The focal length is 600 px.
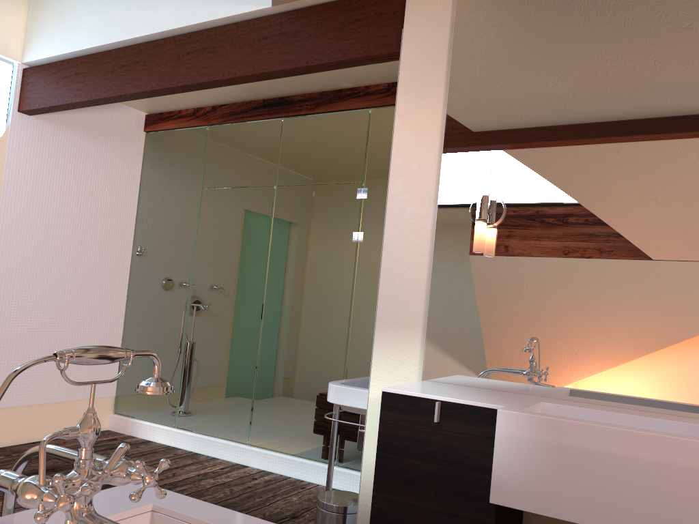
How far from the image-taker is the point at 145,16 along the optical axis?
11.2 feet

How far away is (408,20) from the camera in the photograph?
8.41 ft

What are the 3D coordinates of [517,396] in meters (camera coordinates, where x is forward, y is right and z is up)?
(2.09, 0.58, -0.38)

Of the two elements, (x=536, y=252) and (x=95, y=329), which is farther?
(x=95, y=329)

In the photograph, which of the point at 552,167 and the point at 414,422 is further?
the point at 552,167

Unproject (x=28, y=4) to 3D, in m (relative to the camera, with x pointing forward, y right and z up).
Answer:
(4.00, -2.13, 1.87)

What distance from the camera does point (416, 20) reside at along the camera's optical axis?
255 centimetres

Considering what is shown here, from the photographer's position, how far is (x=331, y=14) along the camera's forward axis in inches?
110

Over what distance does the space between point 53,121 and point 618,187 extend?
3718 mm

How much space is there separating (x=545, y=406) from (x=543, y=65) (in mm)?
1239

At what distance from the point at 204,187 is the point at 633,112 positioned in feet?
10.3

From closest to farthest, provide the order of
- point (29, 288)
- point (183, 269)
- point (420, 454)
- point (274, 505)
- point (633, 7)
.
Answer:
point (420, 454)
point (633, 7)
point (274, 505)
point (29, 288)
point (183, 269)

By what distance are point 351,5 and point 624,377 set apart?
1.96 meters

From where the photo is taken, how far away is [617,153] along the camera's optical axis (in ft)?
6.77

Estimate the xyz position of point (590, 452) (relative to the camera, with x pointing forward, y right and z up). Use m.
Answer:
(1.62, 0.65, -0.45)

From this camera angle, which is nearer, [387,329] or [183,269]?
[387,329]

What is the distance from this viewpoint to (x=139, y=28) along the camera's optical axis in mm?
3421

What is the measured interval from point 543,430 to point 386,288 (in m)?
0.96

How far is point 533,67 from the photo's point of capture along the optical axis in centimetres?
225

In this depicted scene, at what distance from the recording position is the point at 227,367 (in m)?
4.20

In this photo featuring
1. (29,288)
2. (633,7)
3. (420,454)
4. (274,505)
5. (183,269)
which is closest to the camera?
(420,454)

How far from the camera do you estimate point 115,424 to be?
15.4 ft

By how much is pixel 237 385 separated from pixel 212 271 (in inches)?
33.1
